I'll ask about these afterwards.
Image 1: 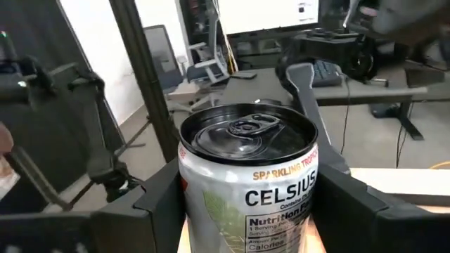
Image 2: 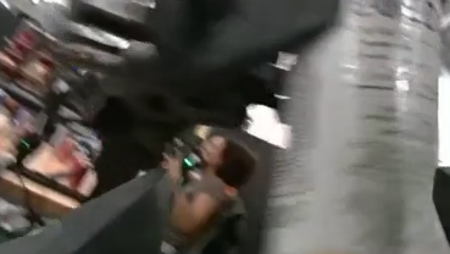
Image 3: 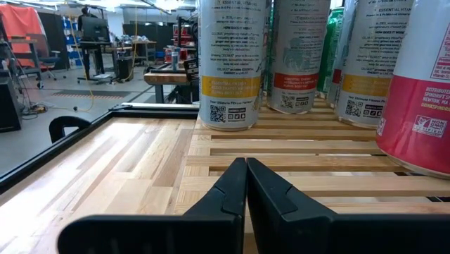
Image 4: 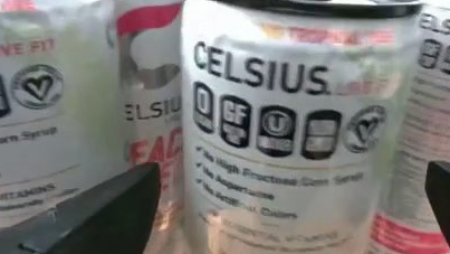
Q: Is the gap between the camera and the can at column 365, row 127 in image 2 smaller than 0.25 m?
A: yes
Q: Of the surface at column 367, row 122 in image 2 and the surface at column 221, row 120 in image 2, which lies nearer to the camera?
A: the surface at column 367, row 122 in image 2
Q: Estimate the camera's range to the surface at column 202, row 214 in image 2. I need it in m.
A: 2.00 m
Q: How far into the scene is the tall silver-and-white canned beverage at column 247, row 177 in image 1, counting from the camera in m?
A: 0.07 m
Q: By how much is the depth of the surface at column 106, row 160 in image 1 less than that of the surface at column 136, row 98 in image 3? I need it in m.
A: 3.53 m
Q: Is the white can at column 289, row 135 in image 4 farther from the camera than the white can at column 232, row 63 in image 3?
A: no
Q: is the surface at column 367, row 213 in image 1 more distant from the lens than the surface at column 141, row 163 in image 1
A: no
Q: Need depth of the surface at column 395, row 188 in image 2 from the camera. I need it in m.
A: 0.12 m
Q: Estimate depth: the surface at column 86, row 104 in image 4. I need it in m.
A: 0.10 m
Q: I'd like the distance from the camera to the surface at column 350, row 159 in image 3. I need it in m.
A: 0.17 m
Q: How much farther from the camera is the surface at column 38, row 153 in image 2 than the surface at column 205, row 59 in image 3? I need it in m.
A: 1.67 m
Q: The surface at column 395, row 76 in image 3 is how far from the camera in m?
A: 0.16 m
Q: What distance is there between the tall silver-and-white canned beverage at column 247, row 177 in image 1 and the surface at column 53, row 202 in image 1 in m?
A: 2.43 m
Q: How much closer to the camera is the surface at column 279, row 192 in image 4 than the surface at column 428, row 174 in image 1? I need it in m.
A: 0.53 m
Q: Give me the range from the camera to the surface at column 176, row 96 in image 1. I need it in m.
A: 3.45 m
